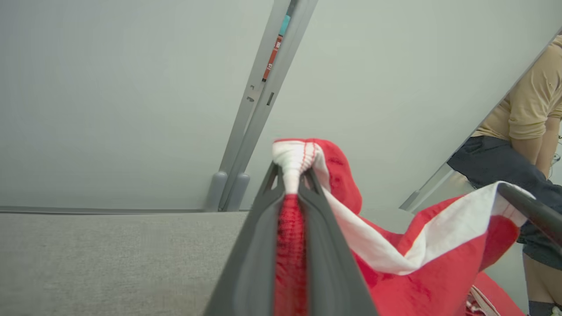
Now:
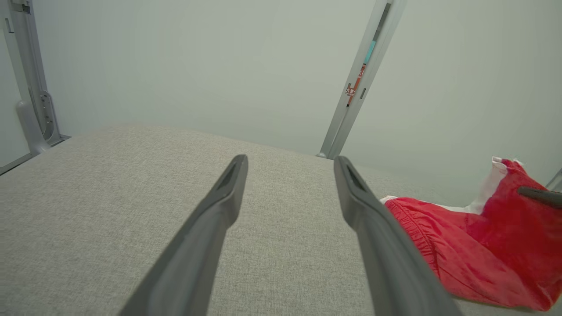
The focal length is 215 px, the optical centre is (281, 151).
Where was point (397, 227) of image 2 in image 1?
on the gripper
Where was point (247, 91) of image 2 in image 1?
[84, 93]
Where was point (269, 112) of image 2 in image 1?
[132, 124]
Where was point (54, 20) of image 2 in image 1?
out of view
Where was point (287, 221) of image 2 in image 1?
out of view
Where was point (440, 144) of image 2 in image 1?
[352, 150]
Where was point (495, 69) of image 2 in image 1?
[410, 74]
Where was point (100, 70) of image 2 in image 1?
out of view
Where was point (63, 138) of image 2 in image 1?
out of view
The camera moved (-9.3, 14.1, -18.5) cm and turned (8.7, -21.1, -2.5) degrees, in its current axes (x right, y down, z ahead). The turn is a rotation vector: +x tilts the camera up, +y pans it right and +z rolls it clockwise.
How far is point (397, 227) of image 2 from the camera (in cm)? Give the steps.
Same point in image 1: it moves with the camera, so can't triangulate
Estimated depth: about 7.0 cm
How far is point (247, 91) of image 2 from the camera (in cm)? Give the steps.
Same point in image 1: (84, 93)
Lens distortion: too large to triangulate
Estimated depth: about 69.2 cm
